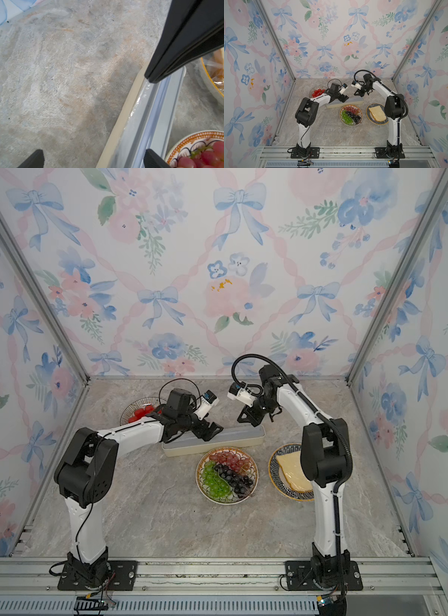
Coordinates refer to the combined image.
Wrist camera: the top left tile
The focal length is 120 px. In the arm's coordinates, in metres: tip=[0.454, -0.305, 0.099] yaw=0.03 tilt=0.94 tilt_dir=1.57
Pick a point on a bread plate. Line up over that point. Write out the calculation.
Bread plate: at (218, 96)
Spot straight below the gripper: (91, 152)
Gap right in the picture ≈ 0.209 m
Gap up in the picture ≈ 0.078 m
Picture right, in the arm's axes = (cos(yaw), sin(yaw)) = (cos(0.03), sin(0.03)) = (1.000, 0.030)
Picture up, in the arm's axes = (-sin(yaw), cos(yaw)) = (-0.030, 1.000)
Move = gap right · picture right + gap up · picture up = 0.209 · (1.000, 0.030) + 0.078 · (-0.030, 1.000) = (0.207, 0.084) m
Goal = tip + move = (0.454, -0.305) + (0.207, 0.084) = (0.661, -0.221) m
Length of the move = √(0.207² + 0.084²) = 0.223 m
Lined up before moving (within 0.02 m)? 0.223 ≥ 0.02, so no
